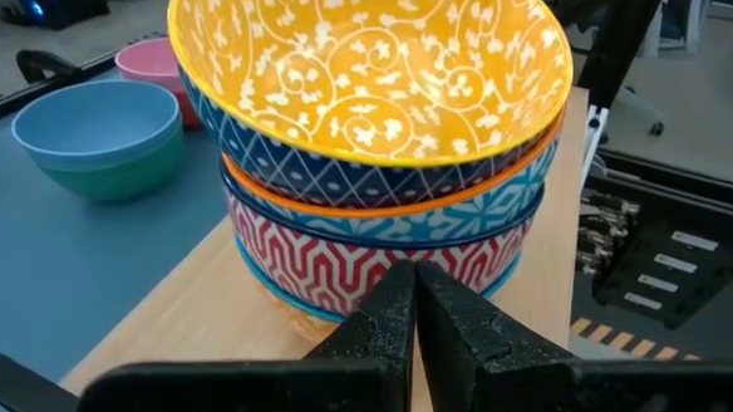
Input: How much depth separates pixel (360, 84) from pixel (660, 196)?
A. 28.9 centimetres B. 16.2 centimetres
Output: A.
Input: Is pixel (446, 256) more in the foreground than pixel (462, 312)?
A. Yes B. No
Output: B.
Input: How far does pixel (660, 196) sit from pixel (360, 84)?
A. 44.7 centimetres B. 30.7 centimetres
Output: A.
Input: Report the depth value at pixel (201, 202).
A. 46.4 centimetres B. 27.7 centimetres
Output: A.
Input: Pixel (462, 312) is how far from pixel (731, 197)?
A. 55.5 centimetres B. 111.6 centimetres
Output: A.
